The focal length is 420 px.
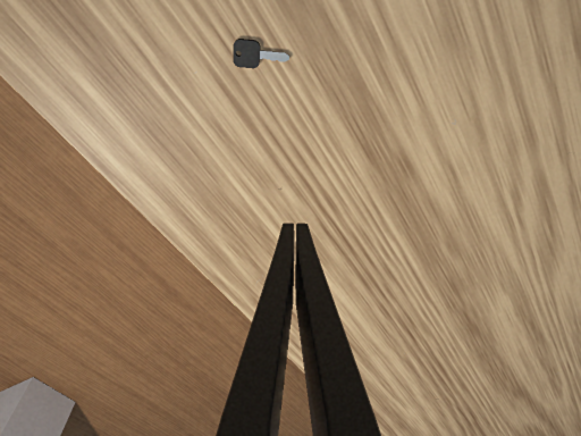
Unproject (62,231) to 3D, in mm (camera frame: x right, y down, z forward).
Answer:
(-669, 38, 1225)

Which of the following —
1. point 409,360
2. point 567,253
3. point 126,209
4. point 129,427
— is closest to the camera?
point 567,253

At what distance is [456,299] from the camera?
1.438 ft

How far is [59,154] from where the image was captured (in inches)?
42.33

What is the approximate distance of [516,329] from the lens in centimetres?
46.7

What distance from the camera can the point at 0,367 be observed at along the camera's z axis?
5.369 feet

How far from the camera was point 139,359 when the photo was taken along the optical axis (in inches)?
62.83

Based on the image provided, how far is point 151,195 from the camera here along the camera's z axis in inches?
14.36

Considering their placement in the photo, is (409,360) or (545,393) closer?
(409,360)

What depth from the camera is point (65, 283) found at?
53.32 inches

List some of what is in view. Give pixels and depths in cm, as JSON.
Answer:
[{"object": "key", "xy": [254, 53], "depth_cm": 28.9}]

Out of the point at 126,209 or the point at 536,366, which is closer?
the point at 536,366

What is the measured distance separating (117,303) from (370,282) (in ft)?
3.973

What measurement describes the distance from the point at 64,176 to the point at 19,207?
188 mm

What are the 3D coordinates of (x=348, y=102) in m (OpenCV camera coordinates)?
(0.044, -0.087, 0.313)

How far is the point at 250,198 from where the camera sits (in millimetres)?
365

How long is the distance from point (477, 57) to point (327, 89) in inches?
4.19

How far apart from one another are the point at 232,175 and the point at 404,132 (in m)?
0.144
